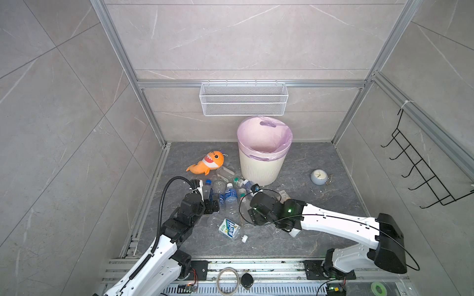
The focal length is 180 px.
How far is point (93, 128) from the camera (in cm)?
68.6
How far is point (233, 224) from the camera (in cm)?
81.7
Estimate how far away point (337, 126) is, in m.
1.176
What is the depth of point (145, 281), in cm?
45.8
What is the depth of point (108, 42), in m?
0.765
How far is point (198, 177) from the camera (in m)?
1.046
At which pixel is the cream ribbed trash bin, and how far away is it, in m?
(262, 172), 0.888 m
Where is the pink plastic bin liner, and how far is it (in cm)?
(263, 138), 101.4 cm
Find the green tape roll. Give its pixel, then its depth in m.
(374, 285), 0.715 m
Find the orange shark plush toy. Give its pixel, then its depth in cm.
(213, 159), 102.1 cm
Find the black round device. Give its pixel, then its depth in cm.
(247, 280), 64.6 cm
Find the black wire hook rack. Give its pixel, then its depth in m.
(444, 198), 0.594 m
